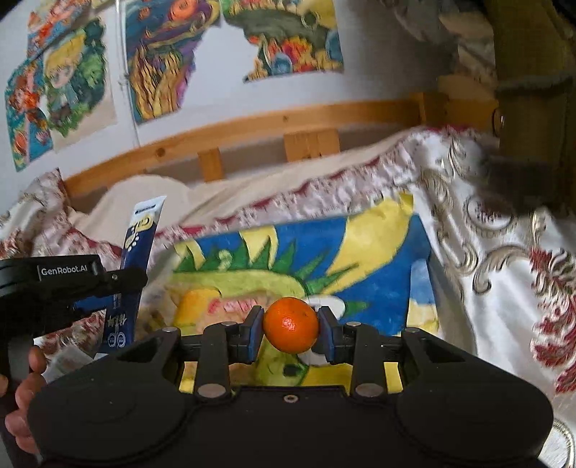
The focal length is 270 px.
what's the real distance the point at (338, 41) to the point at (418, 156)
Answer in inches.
14.7
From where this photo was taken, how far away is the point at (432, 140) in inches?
13.7
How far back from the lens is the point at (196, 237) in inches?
16.0
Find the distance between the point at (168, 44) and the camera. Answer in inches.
18.1
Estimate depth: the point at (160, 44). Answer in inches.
17.9
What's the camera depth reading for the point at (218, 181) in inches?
21.1
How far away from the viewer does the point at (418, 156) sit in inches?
14.9
